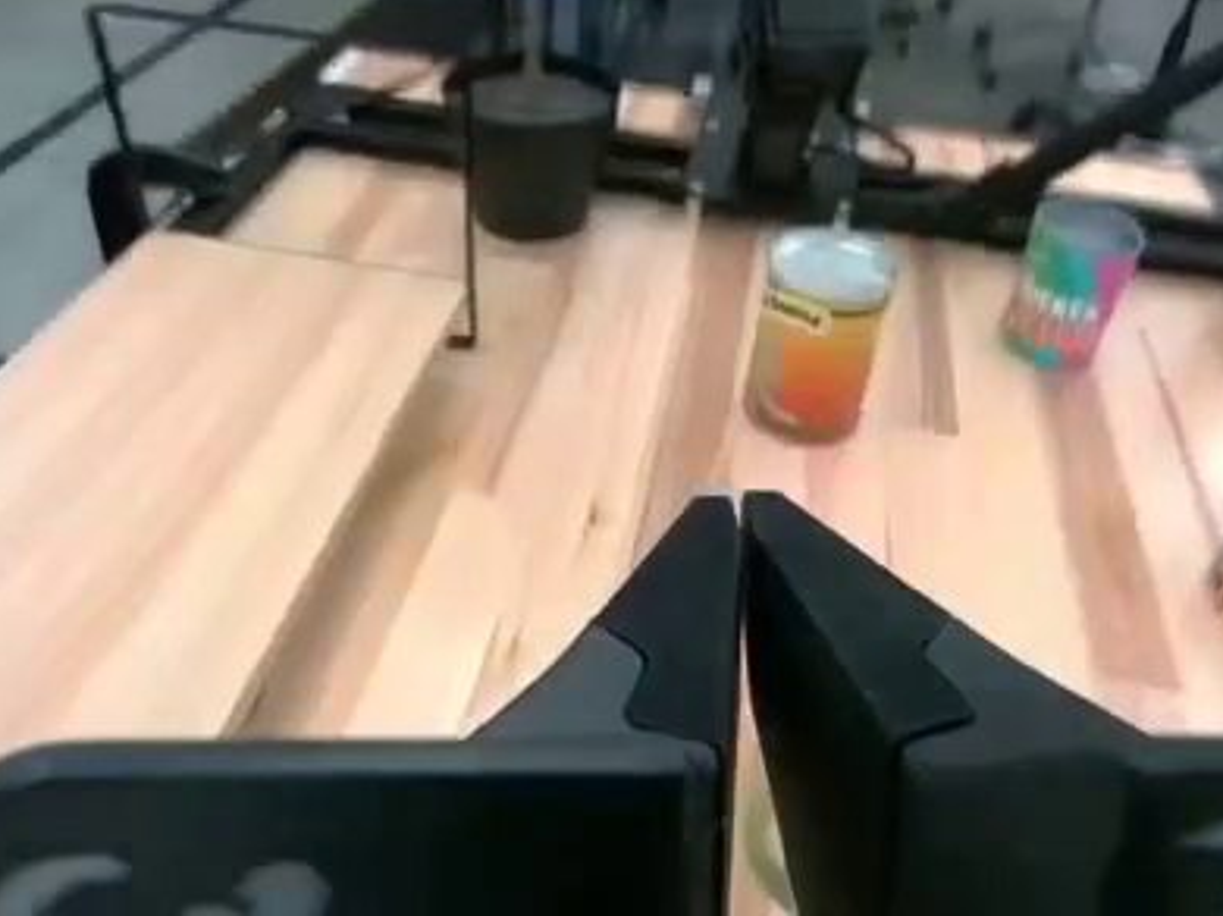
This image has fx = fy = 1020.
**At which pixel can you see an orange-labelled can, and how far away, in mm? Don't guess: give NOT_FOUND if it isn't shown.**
[823, 337], 519 mm

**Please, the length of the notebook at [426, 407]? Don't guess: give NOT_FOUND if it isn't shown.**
NOT_FOUND

